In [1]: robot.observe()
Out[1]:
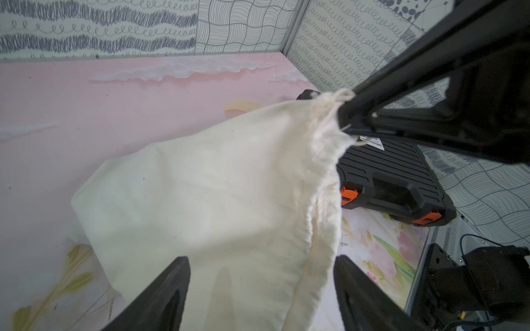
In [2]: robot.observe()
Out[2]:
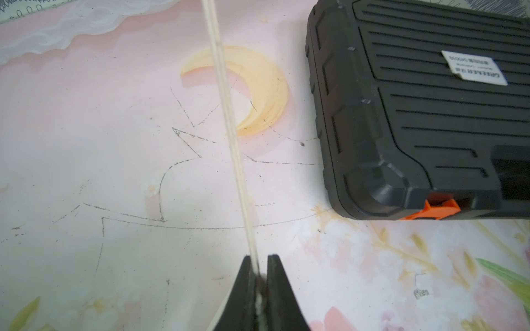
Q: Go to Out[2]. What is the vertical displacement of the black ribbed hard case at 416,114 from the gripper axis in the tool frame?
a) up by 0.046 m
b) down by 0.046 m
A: a
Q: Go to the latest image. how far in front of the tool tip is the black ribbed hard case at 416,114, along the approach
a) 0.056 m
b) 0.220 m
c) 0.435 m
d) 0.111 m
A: d
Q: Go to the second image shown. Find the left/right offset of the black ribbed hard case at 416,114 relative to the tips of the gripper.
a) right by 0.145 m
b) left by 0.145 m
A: a
